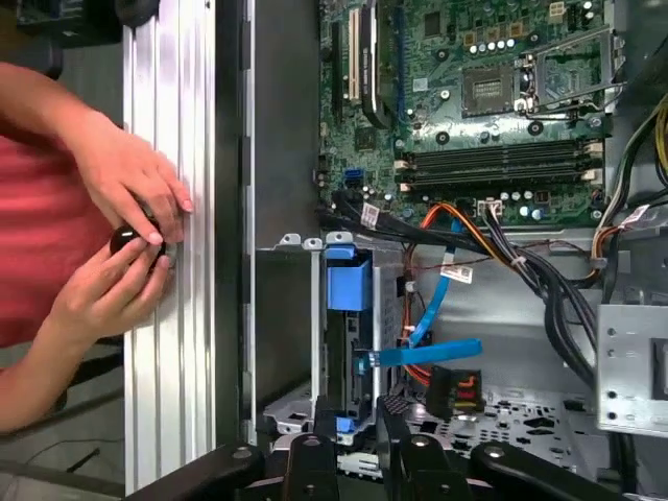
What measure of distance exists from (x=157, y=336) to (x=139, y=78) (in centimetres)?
33.7

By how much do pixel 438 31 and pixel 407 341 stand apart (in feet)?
0.90

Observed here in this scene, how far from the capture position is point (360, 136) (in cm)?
39.8

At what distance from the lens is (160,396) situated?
52.0cm

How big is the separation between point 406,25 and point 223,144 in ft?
0.75

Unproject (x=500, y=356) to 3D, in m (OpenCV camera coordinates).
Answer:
(0.150, 0.090, 0.367)

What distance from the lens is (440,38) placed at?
37.1 centimetres

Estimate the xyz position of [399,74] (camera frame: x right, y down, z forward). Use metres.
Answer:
(0.061, -0.162, 0.371)

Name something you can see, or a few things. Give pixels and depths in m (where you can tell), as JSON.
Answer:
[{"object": "disk", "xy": [349, 287], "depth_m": 0.253}, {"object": "light-blue flat cable", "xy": [428, 354]}]

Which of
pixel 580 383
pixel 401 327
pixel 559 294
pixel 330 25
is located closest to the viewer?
pixel 559 294

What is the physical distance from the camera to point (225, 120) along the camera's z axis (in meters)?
0.27

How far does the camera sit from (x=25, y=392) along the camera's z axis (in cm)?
55.2

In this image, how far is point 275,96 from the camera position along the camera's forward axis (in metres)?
0.31

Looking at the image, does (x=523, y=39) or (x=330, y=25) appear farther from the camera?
(x=330, y=25)

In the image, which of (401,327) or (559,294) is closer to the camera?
(559,294)

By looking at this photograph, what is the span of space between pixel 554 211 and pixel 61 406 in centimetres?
79.3

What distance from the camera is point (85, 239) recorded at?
65.8cm

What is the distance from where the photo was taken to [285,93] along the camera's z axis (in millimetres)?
334
